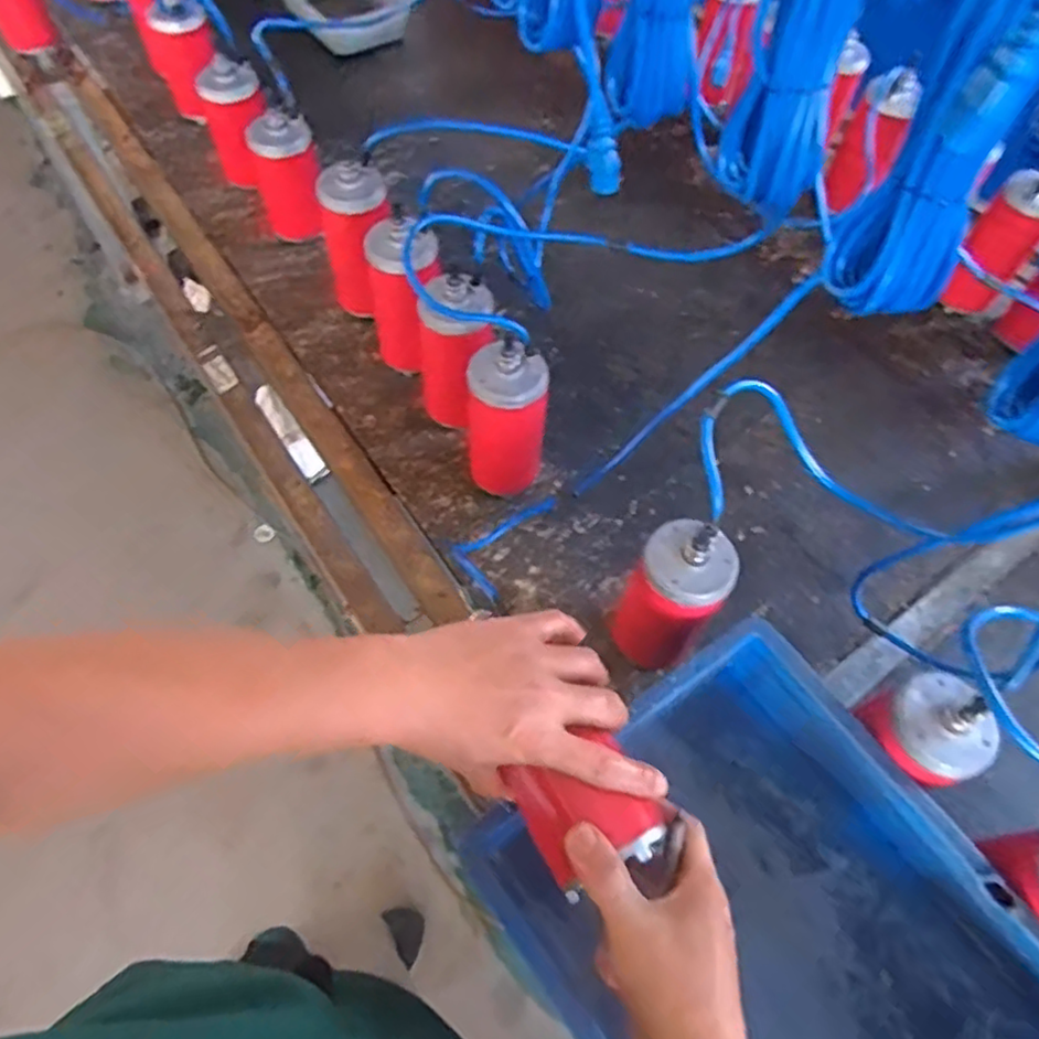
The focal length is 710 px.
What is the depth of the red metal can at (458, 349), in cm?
76.4
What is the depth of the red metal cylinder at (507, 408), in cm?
72.9
